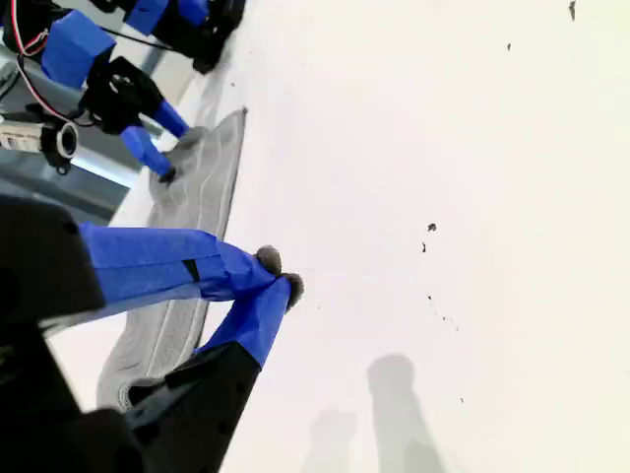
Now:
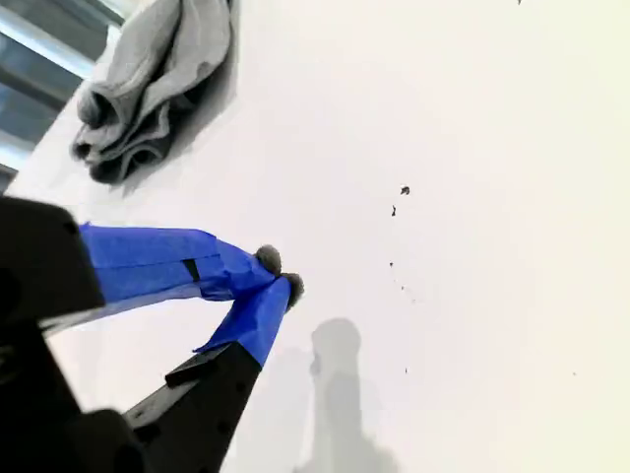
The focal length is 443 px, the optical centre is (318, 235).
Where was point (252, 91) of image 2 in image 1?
[286, 169]
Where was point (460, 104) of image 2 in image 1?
[469, 147]
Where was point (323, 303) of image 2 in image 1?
[372, 342]
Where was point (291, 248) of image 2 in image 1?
[337, 298]
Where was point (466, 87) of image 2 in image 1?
[472, 132]
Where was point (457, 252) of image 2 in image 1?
[488, 274]
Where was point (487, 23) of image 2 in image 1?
[482, 77]
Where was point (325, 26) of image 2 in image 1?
[343, 105]
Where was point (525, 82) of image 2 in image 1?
[523, 119]
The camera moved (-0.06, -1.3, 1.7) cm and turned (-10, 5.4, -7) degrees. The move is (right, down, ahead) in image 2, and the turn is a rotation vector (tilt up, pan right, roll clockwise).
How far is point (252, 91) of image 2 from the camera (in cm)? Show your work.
Same point in image 1: (286, 169)
Lens distortion: small
With the camera's turn undone = (286, 169) rotated by (10, -5.4, 7) degrees = (255, 80)
Disparity in y = 80 − 91 = -11 px
Pixels from centre = 80 − 235 = -155 px
Depth = (focal length × move down − pixels from centre × move ahead) ÷ disparity = (443 × (-1.3) − (-155) × 1.7) ÷ (-11) = (-575.9 − (-263.5)) ÷ (-11) = -312.4 ÷ (-11) = 28.4 cm
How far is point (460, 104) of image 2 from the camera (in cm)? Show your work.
Same point in image 1: (469, 147)
Lens distortion: small
With the camera's turn undone = (469, 147) rotated by (10, -5.4, 7) degrees = (444, 84)
Disparity in y = 84 − 104 = -20 px
Pixels from centre = 84 − 235 = -151 px
Depth = (focal length × move down − pixels from centre × move ahead) ÷ disparity = (443 × (-1.3) − (-151) × 1.7) ÷ (-20) = (-575.9 − (-256.7)) ÷ (-20) = -319.2 ÷ (-20) = 16.0 cm
